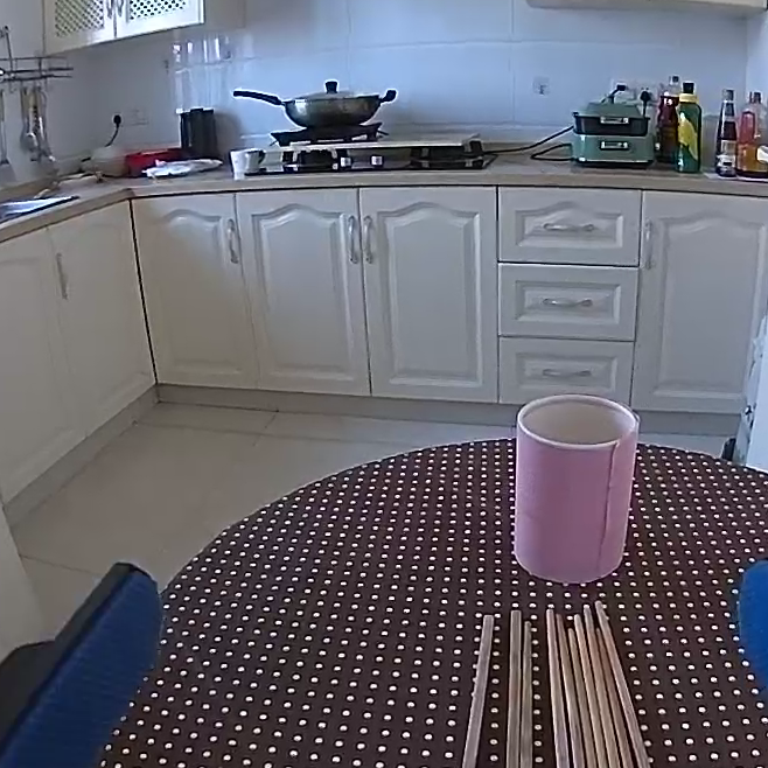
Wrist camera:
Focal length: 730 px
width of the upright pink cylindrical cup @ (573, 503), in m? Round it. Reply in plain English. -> The upright pink cylindrical cup @ (573, 503) is approximately 0.08 m in width.
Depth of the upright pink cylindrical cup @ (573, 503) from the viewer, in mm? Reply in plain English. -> The distance between the lens and the upright pink cylindrical cup @ (573, 503) is 449 mm.
